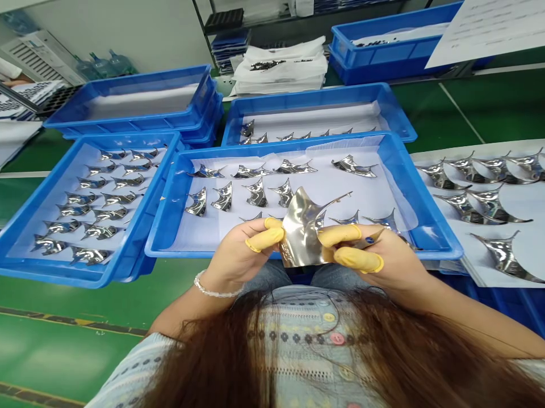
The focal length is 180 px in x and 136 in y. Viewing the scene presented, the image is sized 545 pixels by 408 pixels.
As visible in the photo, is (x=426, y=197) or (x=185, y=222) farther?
(x=185, y=222)

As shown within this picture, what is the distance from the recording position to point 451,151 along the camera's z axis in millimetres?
503

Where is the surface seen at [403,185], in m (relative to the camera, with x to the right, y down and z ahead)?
(0.273, -0.051, 0.410)

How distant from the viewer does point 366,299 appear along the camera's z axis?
0.226 meters

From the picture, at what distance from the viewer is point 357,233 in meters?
0.171

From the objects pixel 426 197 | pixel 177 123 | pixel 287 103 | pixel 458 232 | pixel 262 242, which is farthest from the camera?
pixel 287 103

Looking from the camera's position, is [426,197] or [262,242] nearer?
[262,242]

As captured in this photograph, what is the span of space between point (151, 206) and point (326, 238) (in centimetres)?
43.8

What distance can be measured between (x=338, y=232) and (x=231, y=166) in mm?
427

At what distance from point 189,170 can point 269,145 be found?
0.853 feet

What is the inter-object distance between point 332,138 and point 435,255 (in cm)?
37.1

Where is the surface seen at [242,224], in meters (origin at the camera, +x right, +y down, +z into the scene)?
(-0.038, 0.034, 0.212)

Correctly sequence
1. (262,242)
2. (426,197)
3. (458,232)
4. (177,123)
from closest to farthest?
(262,242)
(426,197)
(458,232)
(177,123)

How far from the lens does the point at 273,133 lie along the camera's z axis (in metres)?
0.664

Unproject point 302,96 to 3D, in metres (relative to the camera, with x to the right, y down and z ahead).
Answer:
(0.110, -0.541, 0.695)

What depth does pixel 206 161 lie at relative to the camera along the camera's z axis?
1.672ft

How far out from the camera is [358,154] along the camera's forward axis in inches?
19.57

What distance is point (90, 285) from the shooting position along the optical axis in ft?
1.024

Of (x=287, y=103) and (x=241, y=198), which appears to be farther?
(x=287, y=103)

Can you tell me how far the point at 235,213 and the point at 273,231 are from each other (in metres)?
0.280

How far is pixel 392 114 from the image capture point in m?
0.612

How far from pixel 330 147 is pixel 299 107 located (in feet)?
1.371

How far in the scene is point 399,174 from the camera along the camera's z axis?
0.419 metres
